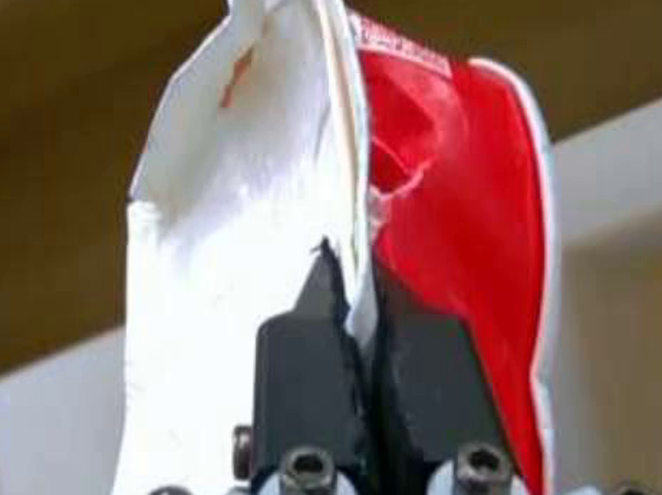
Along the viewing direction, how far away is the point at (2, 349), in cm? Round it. Roughly 71 cm.
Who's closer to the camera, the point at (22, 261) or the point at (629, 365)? The point at (629, 365).
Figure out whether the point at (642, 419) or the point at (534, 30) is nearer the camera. The point at (642, 419).
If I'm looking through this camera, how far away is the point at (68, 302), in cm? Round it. Roughly 70 cm.
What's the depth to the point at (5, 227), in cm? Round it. Roughly 70 cm.
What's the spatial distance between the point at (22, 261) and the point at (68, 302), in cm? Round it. Roughly 6 cm.
